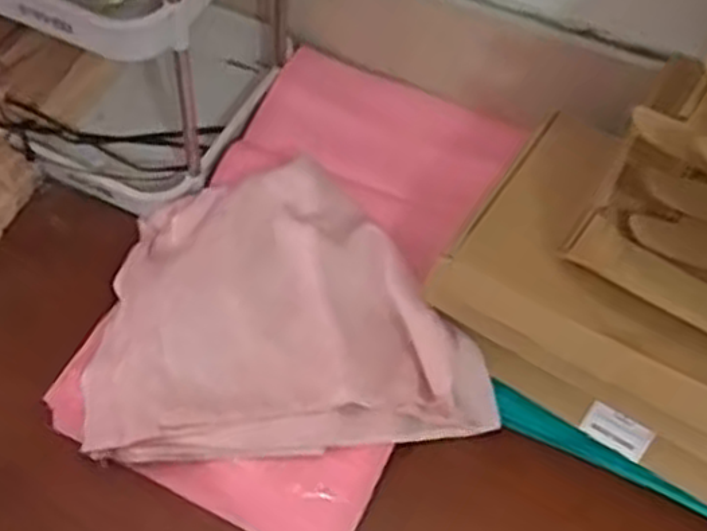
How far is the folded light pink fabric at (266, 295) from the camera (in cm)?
78.6
